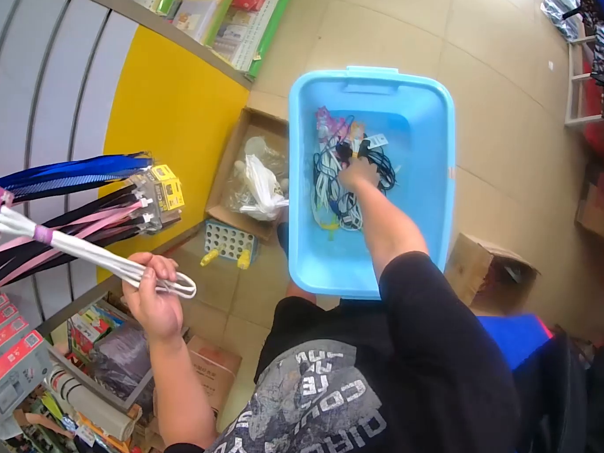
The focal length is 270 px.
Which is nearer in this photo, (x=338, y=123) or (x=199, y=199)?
(x=338, y=123)

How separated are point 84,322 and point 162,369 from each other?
6.571 ft

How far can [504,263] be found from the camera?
1.072m

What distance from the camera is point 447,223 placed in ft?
1.676

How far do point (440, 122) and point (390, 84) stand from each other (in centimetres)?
13.2

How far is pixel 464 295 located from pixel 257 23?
1.485 m

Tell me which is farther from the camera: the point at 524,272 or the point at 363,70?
the point at 524,272

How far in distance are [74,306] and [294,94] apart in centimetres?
72.8

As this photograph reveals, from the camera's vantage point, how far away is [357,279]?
1.904ft

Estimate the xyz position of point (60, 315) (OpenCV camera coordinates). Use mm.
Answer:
(-597, 220, 439)

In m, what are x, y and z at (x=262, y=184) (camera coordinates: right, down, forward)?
(-0.157, -0.168, 1.058)

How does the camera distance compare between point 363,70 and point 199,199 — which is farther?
point 199,199

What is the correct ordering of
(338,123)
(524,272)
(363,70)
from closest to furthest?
(363,70)
(338,123)
(524,272)

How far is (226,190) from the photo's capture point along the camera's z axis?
1284 millimetres

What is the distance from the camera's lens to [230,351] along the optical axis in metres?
1.621

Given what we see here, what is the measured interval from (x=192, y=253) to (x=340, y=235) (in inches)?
39.09

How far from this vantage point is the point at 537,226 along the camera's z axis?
1806 mm

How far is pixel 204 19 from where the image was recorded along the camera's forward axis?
0.637 m

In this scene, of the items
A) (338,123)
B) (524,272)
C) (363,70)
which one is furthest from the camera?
(524,272)

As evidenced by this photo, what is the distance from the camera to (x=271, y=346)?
0.698 meters

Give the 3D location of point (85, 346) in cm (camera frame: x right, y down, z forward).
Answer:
(-226.1, 126.1, 193.8)

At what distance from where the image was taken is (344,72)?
0.478m

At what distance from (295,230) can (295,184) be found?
9.5 cm
